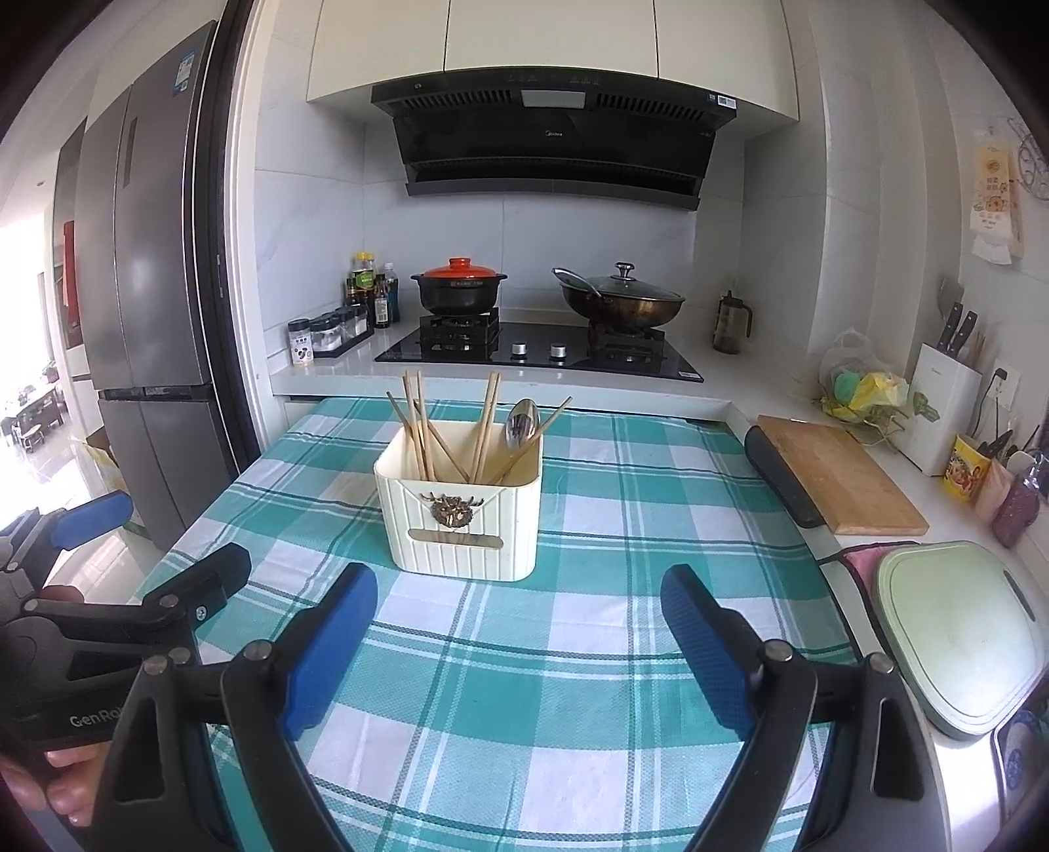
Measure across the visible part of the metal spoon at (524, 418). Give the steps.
Physical span ≈ 5.4 cm
Edge pixels: (505, 441), (536, 406)
Span in pixels = √((536 − 505)² + (441 − 406)²) = 47 px
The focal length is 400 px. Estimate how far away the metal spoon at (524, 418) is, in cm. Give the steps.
Depth = focal length × physical span / span in pixels = 400 × 5.4 / 47 = 46.0 cm
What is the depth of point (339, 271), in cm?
106.9
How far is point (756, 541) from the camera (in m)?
0.465
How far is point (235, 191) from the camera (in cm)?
54.4
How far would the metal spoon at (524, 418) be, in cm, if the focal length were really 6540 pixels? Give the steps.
Depth = focal length × physical span / span in pixels = 6540 × 5.4 / 47 = 751.4 cm
